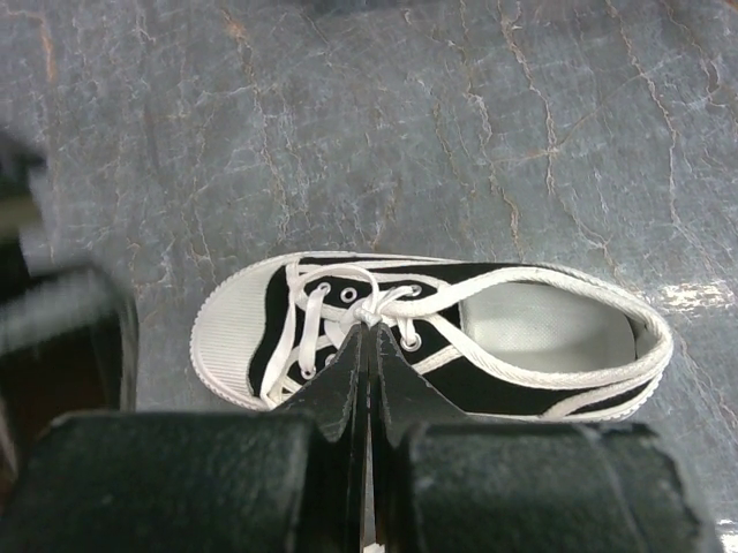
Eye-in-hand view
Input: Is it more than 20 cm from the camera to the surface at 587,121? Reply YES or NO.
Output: YES
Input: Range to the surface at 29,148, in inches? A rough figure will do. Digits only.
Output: 14
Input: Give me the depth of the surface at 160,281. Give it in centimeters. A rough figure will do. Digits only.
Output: 31
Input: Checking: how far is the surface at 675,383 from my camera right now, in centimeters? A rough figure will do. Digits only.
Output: 24
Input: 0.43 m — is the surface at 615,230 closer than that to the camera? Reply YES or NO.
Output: YES
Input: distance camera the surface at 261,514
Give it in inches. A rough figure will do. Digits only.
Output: 1
